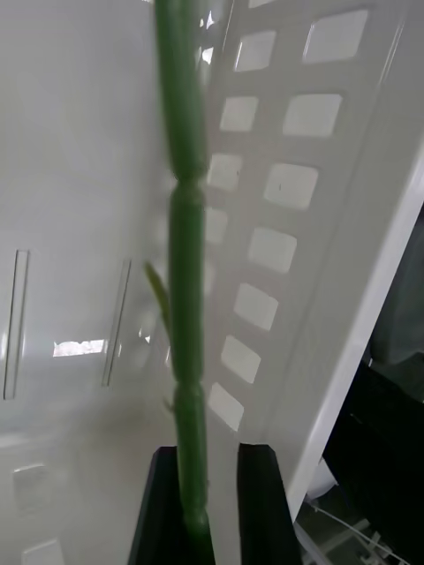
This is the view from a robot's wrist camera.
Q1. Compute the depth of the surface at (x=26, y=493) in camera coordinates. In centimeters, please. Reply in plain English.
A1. Somewhere near 15.9 cm.

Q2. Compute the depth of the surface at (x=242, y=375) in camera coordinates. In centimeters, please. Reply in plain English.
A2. Somewhere near 14.9 cm.

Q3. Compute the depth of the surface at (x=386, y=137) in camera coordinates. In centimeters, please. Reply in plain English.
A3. Somewhere near 10.4 cm.

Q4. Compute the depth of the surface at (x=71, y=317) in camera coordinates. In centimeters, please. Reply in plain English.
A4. Somewhere near 16.6 cm.

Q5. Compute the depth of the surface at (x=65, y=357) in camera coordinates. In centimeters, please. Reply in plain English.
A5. Somewhere near 17.2 cm.

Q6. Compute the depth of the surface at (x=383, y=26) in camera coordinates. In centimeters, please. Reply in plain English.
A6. Somewhere near 10.4 cm.

